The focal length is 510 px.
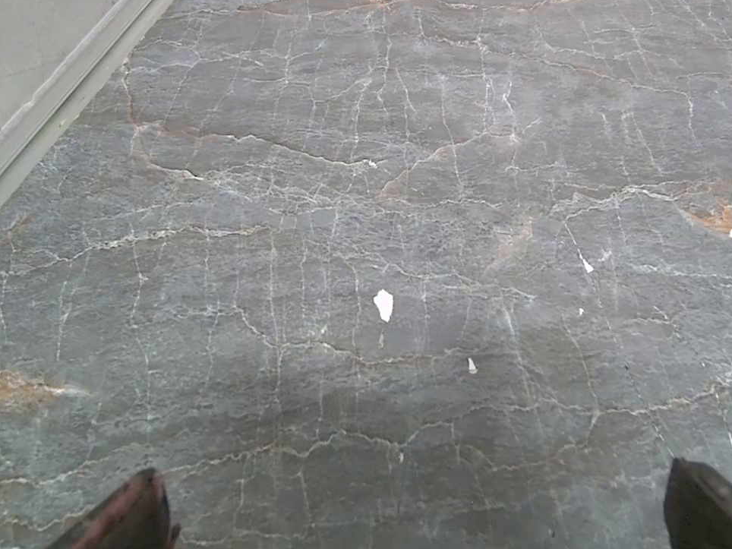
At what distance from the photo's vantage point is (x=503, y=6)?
0.778 feet

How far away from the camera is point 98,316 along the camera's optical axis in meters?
0.180

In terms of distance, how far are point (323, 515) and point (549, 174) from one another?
13.3cm

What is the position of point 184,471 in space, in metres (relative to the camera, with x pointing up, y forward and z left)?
(-0.050, 0.155, 0.049)

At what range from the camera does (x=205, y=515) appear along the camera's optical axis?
0.149 m

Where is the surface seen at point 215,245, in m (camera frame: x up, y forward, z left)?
(0.011, 0.188, 0.052)

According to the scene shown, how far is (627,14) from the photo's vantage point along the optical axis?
22.8 cm

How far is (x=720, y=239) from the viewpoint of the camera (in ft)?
0.555

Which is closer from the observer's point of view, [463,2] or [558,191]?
[558,191]

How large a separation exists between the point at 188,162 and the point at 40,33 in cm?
16.8

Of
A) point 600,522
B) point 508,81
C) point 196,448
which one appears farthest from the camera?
point 508,81

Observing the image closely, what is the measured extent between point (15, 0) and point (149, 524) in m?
0.291

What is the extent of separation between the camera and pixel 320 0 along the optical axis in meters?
0.250

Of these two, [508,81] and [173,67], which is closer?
[508,81]

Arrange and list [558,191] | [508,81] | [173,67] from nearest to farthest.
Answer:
[558,191] → [508,81] → [173,67]

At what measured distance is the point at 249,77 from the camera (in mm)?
227

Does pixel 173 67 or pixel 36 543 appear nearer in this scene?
pixel 36 543

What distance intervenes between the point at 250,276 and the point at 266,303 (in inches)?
0.46

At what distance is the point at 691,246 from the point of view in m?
0.169

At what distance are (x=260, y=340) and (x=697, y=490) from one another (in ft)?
0.408

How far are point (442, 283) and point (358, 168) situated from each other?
0.057m

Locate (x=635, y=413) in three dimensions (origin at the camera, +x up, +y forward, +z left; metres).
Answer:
(-0.038, 0.147, -0.080)

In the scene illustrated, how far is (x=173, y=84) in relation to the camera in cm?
22.9
